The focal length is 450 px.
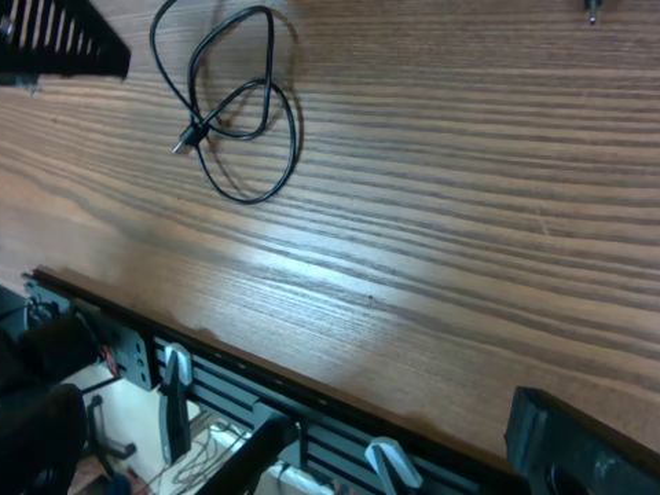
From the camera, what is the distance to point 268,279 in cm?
33.2

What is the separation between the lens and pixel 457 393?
0.28 meters

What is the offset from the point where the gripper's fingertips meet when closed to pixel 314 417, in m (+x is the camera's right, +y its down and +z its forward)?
(-0.007, 0.092, 0.236)

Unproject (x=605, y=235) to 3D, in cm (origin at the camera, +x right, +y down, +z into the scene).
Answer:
(12.7, -0.5, 21.2)

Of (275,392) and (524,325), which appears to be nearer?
(524,325)

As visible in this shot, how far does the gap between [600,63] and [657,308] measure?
0.11 meters

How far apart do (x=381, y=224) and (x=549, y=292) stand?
96 mm

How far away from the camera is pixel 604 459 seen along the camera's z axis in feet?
0.23

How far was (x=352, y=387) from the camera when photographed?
0.33 metres

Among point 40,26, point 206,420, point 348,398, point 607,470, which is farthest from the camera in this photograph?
point 206,420

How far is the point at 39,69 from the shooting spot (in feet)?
0.56

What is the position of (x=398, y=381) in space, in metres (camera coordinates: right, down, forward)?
(0.045, 0.090, 0.301)

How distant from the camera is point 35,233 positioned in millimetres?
507

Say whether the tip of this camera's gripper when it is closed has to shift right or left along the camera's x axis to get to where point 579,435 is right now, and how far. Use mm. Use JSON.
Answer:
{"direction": "right", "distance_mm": 48}

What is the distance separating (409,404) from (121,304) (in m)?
0.32

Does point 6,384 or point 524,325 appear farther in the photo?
point 6,384

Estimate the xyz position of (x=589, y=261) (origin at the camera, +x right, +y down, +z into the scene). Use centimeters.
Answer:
(12.3, 0.7, 21.9)

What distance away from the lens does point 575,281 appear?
225 millimetres

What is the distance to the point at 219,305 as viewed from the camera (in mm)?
373

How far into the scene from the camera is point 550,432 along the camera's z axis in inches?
3.37

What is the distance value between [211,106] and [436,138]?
161 millimetres

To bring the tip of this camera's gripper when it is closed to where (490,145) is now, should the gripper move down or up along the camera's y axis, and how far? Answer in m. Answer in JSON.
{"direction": "up", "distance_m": 0.085}

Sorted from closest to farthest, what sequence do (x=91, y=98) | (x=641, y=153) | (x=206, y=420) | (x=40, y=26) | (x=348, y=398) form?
(x=40, y=26) < (x=641, y=153) < (x=348, y=398) < (x=91, y=98) < (x=206, y=420)

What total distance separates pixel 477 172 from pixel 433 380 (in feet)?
0.44

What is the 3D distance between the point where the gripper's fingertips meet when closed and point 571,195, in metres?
0.18

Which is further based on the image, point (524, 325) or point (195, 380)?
point (195, 380)

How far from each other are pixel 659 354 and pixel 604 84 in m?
0.13
